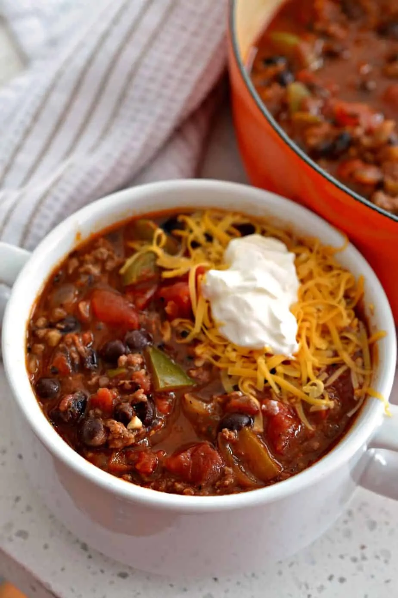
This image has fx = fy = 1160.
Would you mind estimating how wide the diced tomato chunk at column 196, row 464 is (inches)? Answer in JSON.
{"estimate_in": 0.5}
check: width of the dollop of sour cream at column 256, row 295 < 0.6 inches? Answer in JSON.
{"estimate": false}
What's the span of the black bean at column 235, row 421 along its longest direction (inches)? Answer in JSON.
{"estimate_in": 0.4}
